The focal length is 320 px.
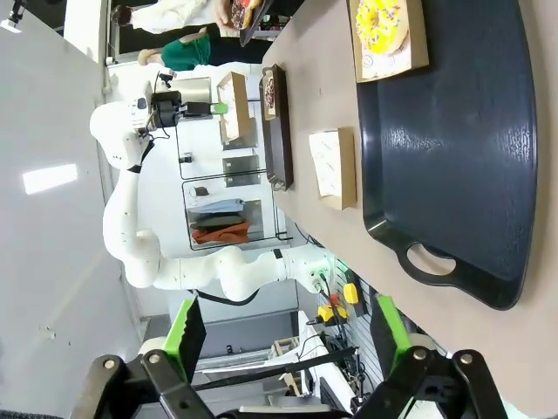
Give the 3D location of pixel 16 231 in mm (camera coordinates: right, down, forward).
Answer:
(-2011, 112, 1775)

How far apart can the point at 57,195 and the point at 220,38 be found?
6.975 ft

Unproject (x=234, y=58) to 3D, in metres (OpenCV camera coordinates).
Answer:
(-0.460, -1.484, 2.688)

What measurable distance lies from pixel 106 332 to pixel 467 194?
3.911m

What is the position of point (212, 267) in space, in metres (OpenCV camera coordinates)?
(-0.235, 0.168, 1.021)

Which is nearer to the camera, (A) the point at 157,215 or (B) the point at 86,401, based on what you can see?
(B) the point at 86,401

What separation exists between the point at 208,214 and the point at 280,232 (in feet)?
3.565

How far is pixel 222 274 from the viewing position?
1.031 metres

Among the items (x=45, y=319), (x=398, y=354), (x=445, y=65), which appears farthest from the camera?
(x=45, y=319)

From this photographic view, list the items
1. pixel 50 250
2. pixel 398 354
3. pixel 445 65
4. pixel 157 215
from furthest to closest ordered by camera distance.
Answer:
pixel 157 215 > pixel 50 250 > pixel 445 65 > pixel 398 354

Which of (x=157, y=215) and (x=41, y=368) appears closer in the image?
(x=41, y=368)

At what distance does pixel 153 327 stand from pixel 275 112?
4.730 meters

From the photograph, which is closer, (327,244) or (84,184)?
(327,244)

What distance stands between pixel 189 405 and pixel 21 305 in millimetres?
2591

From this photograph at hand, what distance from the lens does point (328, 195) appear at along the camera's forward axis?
64.0 cm

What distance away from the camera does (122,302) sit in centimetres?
386.8

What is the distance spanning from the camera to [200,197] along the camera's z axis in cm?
436.5

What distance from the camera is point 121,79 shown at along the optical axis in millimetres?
3821

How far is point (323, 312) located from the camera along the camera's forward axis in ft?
3.397

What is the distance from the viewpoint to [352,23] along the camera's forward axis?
14.72 inches

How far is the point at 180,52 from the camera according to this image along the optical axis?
2422 millimetres

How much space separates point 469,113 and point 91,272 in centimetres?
372.9

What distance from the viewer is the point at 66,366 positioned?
6.953ft
